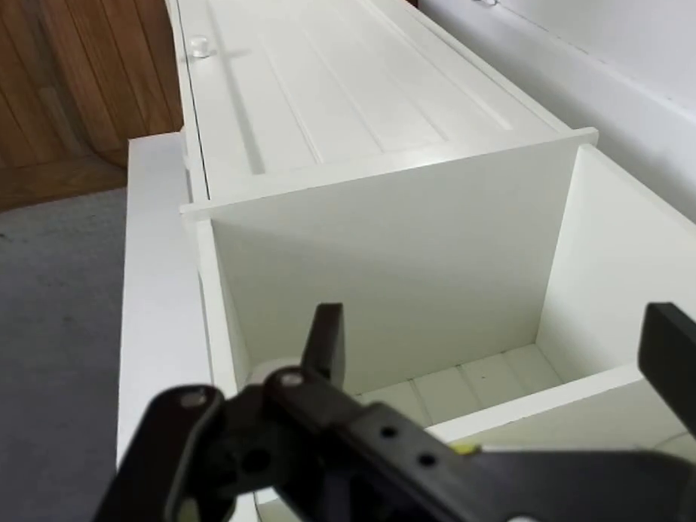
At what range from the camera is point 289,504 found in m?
0.11

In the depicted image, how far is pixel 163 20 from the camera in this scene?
1161 millimetres

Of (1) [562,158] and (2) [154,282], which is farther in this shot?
(2) [154,282]

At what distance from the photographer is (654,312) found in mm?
147

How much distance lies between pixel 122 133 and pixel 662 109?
43.23 inches

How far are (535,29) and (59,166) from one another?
1048 mm

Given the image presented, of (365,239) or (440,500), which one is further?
(365,239)

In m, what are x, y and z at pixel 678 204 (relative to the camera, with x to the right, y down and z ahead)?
(0.382, -0.066, 0.614)

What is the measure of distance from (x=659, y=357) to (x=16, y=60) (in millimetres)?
1307

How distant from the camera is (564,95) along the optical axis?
78.2 cm

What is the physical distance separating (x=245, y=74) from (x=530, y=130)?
383 millimetres

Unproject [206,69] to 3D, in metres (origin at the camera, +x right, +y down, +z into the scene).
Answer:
(-0.181, -0.248, 0.733)

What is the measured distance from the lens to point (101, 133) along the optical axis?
4.166 feet

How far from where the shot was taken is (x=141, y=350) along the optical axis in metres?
0.77

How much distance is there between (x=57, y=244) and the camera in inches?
55.52

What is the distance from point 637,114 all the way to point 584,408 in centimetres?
48.1

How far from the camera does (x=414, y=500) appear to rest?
7.7 cm

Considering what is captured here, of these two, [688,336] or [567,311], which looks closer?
[688,336]

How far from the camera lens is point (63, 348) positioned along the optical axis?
62.89 inches

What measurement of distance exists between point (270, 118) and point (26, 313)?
1194 millimetres

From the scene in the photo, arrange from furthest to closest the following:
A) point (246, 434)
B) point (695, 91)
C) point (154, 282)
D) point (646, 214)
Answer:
point (154, 282) > point (695, 91) > point (646, 214) > point (246, 434)

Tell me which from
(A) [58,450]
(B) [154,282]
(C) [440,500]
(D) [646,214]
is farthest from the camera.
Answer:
(A) [58,450]

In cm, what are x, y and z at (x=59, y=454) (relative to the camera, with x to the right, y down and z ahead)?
(-90.9, 61.3, 182.8)
